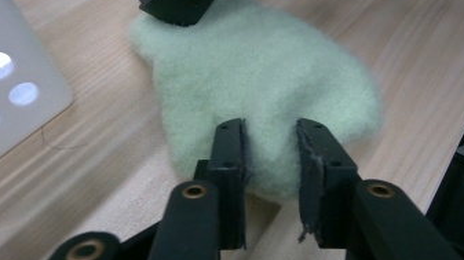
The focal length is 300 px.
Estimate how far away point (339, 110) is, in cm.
9.9
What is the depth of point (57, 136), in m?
0.120
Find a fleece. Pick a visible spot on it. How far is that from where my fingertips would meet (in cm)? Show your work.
Where the fingertips would meet: pixel (270, 142), depth ≈ 11.4 cm
Fleece: pixel (263, 87), depth ≈ 10.2 cm
Ahead = object depth - fingertip depth = 10.2 - 11.4 = -1.2 cm
Right of the fingertips ≈ -0.3 cm
Down from the fingertips ≈ -1.9 cm
Total distance = sqrt(ahead^2 + right^2 + down^2) = sqrt((-1.2)^2 + (-0.3)^2 + (-1.9)^2) = 2.3 cm
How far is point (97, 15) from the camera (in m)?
0.154
